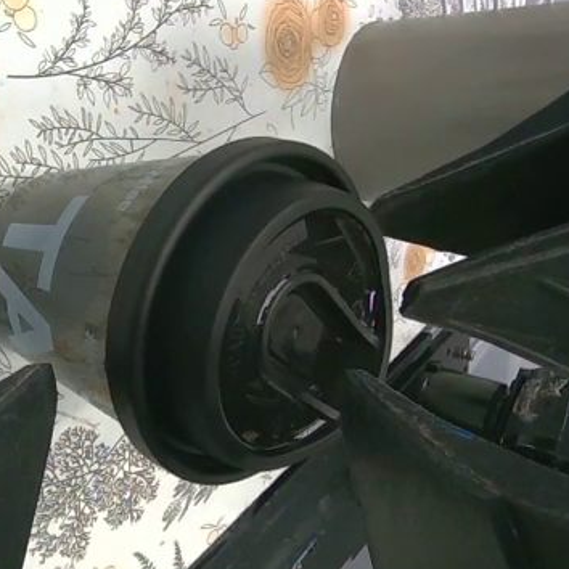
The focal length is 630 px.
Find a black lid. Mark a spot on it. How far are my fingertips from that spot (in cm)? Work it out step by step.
Where the fingertips would meet: at (195, 382), depth ≈ 14.9 cm
Black lid: at (257, 253), depth ≈ 13.7 cm
Forward = object depth − fingertip depth = 13.7 − 14.9 = -1.2 cm
Right of the fingertips ≈ 1.4 cm
Down from the fingertips ≈ -3.0 cm
Distance = √(forward² + right² + down²) = √((-1.2)² + 1.4² + (-3.0)²) = 3.5 cm
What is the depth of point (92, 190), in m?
0.168
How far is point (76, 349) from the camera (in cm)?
15.6
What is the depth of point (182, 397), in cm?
13.7
